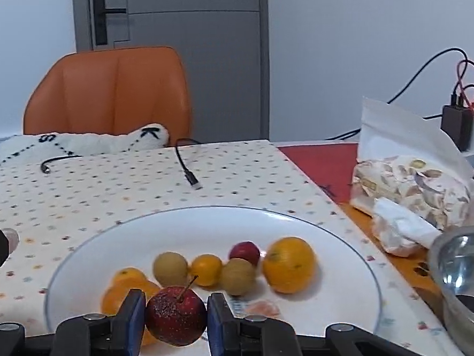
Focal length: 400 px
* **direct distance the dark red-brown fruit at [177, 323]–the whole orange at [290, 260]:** 16 cm
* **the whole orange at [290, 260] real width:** 4 cm
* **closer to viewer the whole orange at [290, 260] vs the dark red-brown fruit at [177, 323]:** the dark red-brown fruit
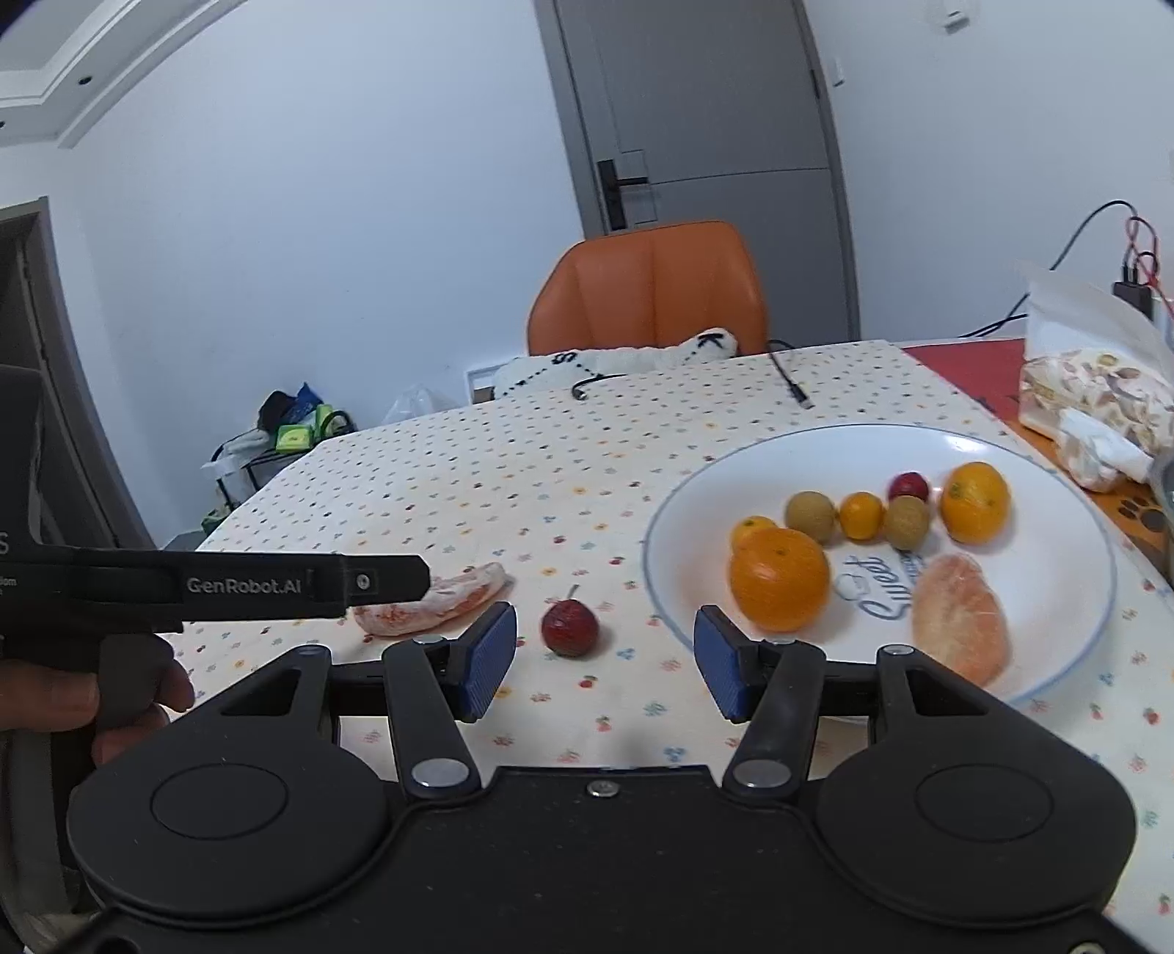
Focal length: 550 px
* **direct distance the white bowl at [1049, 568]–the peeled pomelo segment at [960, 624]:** 7 cm
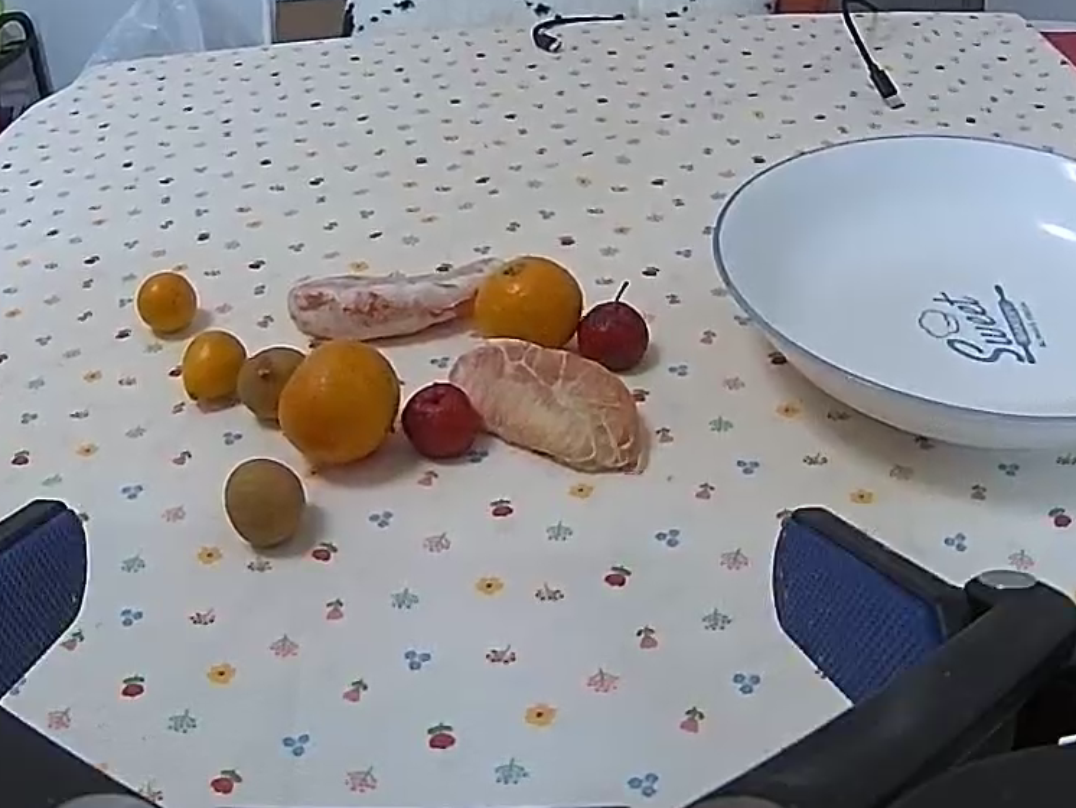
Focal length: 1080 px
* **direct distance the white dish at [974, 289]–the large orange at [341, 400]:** 26 cm
